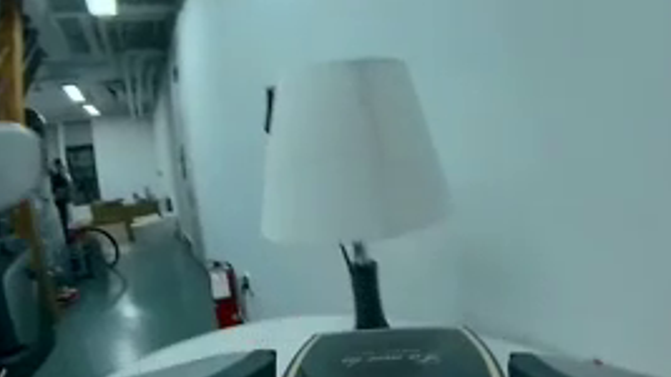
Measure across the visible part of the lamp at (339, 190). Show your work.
True size ≈ 18.2 cm
Endpoints: (264, 186), (447, 198)
Size in the image = √((447 − 264)² + (198 − 186)²) = 183 px
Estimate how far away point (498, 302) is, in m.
0.48
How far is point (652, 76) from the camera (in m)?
0.29
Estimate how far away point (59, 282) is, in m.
2.56
